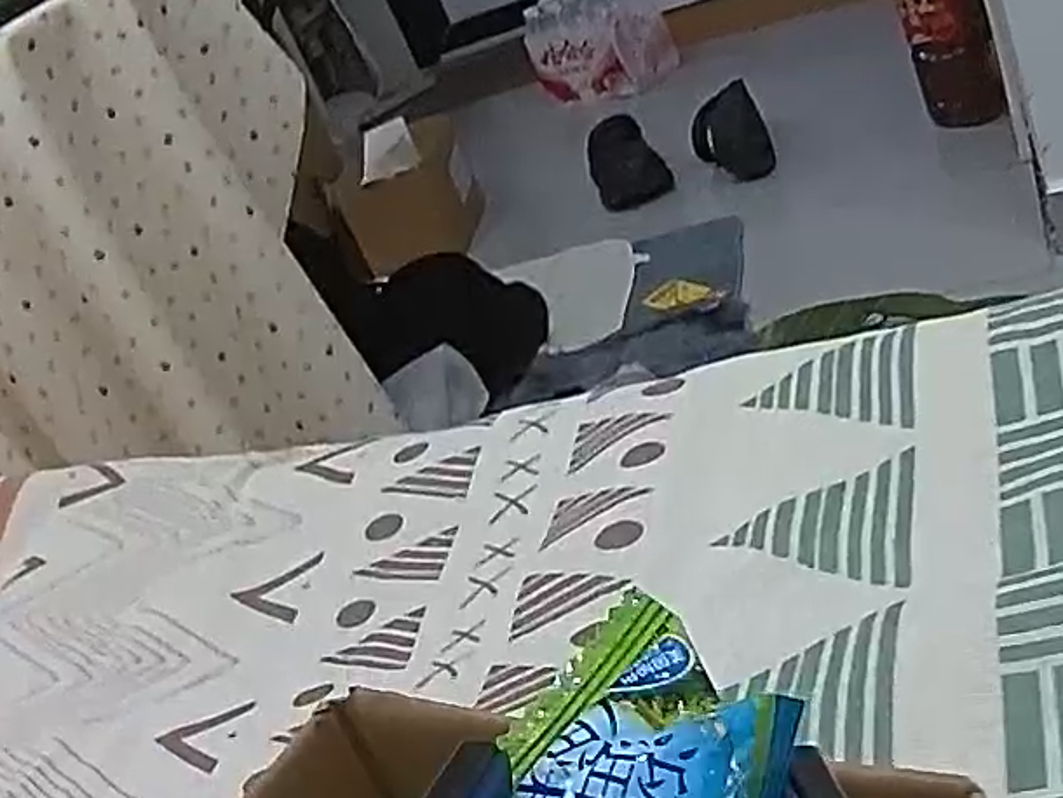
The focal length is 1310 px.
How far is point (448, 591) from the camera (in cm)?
50.1
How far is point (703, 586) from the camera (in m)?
0.435
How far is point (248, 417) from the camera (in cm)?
92.6
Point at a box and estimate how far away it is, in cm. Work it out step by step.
Position in the image: (413, 211)
Edge pixels: (349, 226), (470, 172)
Apparent span = sqrt((470 - 349)^2 + (226 - 172)^2) = 133 px
Actual span ≈ 22.1 cm
Depth = focal length * actual span / apparent span = 1310 * 22.1 / 133 = 217.7 cm
